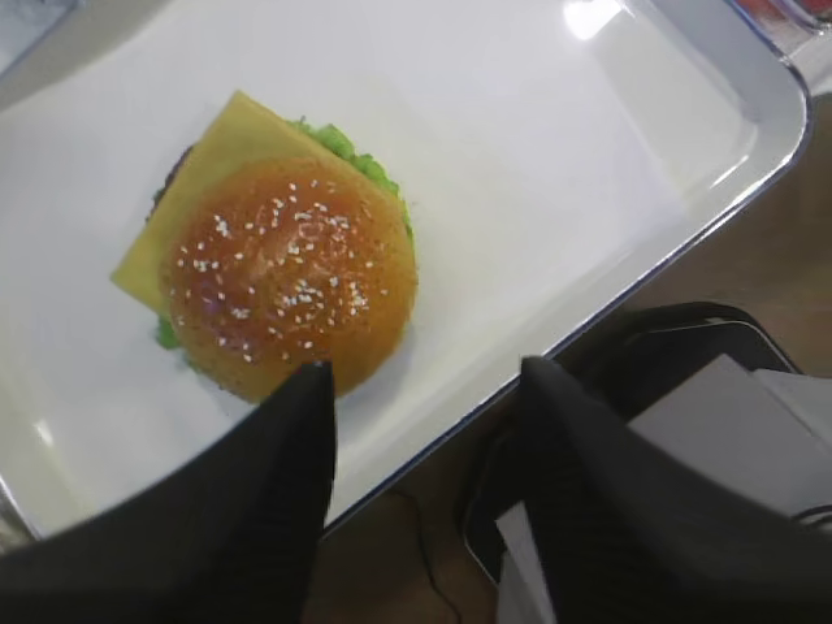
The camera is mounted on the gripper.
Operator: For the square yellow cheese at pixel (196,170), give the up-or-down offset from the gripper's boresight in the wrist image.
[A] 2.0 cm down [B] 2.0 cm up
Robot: [B]
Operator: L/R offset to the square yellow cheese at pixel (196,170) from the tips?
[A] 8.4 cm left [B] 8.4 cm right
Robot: [A]
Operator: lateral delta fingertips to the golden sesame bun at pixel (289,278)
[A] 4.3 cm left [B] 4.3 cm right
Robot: [A]
